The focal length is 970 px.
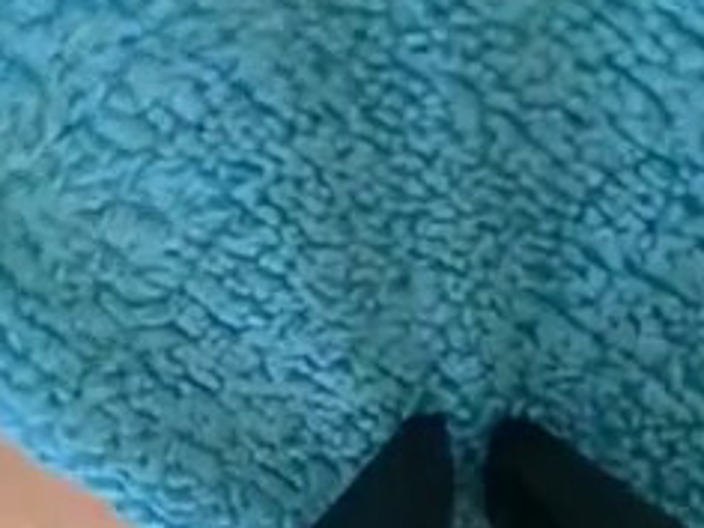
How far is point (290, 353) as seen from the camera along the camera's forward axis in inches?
4.24

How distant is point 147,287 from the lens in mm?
108

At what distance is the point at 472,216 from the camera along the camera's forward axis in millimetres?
100

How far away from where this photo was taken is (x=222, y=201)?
104 mm

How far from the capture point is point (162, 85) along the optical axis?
10.2 cm

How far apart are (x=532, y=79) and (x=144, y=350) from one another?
5.2cm

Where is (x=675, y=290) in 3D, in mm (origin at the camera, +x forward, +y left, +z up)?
(97, -33, -3)

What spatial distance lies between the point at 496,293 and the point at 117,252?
4.2 centimetres

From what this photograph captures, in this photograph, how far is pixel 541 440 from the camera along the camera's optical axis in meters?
0.095

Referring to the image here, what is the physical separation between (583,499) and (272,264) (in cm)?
4.2

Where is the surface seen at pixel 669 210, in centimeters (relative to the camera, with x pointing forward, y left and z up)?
(9.5, -3.2, 0.5)

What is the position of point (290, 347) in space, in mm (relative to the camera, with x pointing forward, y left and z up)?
(107, 7, -9)

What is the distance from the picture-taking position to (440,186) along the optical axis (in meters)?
0.099

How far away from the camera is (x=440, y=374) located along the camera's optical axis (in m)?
0.105

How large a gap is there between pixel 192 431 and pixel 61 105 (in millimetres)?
39

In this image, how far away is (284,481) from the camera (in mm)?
111

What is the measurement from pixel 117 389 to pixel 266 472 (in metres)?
0.020

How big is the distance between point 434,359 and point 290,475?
0.022 metres
